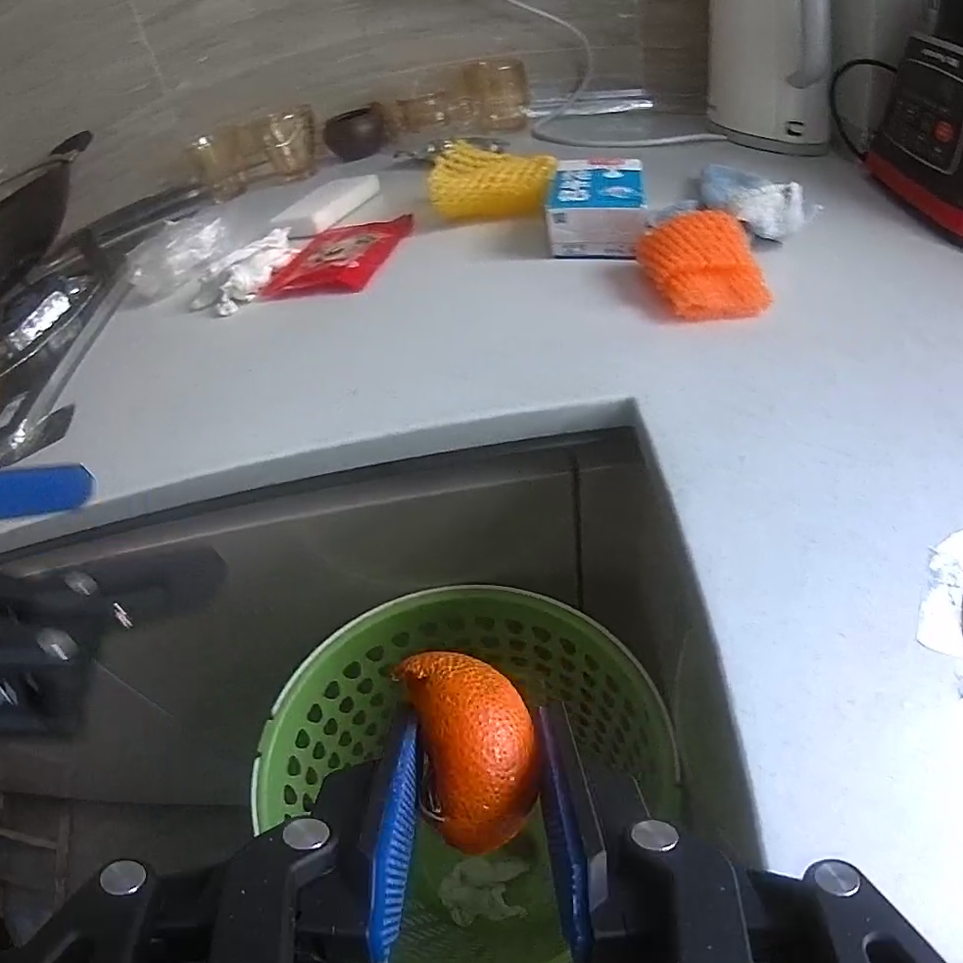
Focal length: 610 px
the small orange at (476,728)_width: 2.0 cm
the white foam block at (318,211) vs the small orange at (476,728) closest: the small orange
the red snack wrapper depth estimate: 39.7 cm
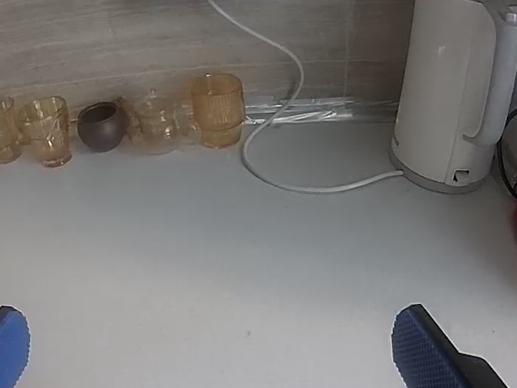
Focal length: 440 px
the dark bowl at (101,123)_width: 7.3 cm
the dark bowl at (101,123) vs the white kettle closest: the white kettle
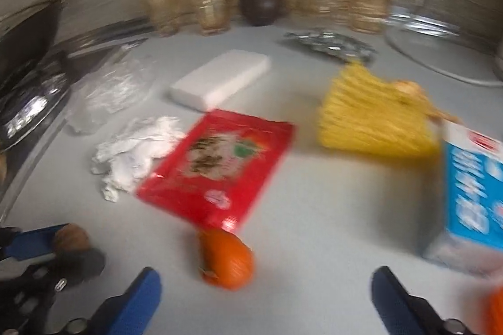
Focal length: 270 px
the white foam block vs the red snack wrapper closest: the red snack wrapper
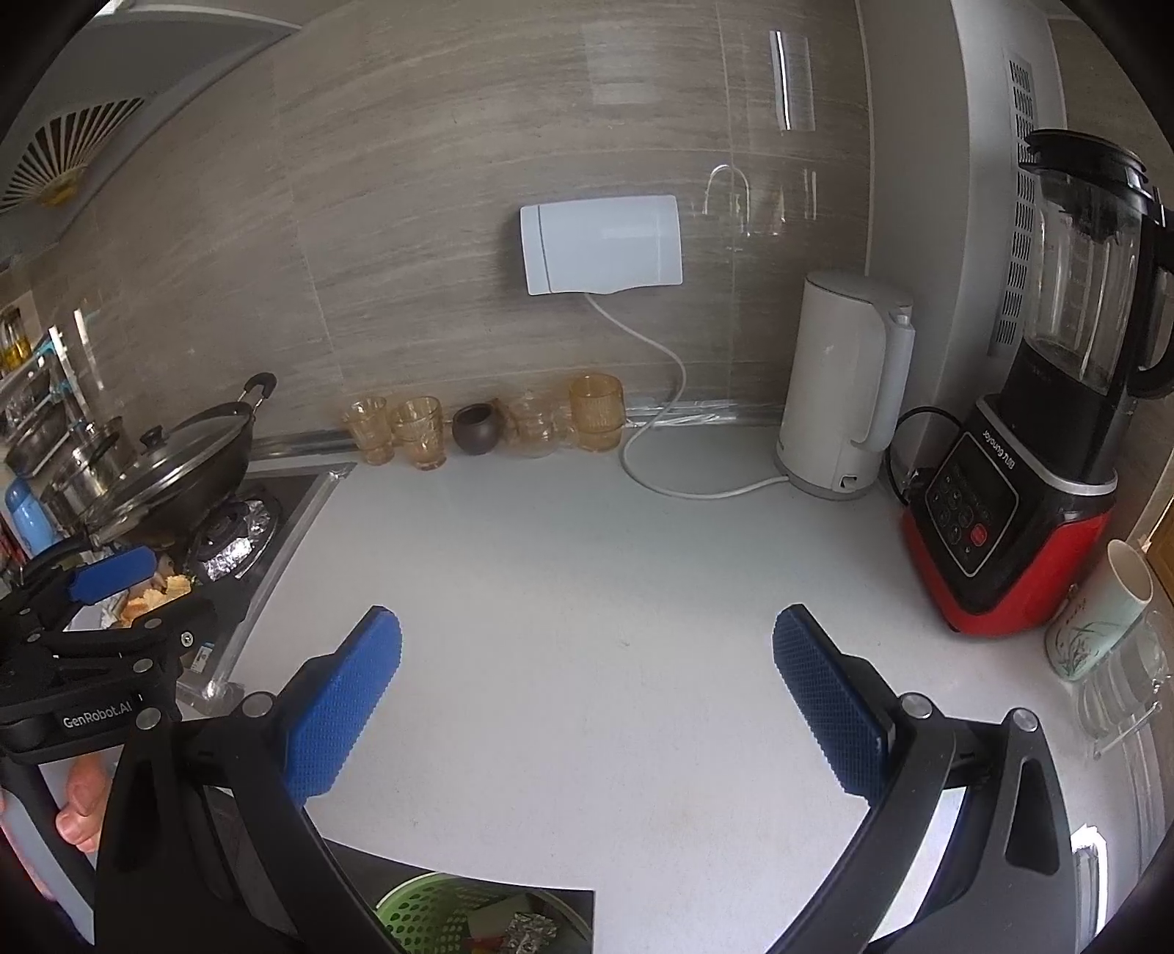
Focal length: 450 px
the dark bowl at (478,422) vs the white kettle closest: the white kettle
